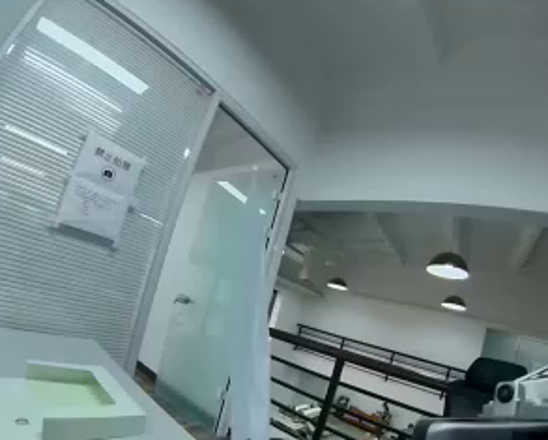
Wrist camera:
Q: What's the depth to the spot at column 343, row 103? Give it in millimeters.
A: The spot at column 343, row 103 sits about 2860 millimeters away.
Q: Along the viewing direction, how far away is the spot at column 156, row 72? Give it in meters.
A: The depth is 1.580 meters.
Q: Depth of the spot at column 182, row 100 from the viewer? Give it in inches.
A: Maybe 67.9 inches.
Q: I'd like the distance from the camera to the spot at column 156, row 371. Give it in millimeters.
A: That's 2575 millimeters.
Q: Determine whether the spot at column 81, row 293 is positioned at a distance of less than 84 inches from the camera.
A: Yep
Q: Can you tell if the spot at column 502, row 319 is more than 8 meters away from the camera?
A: Nope
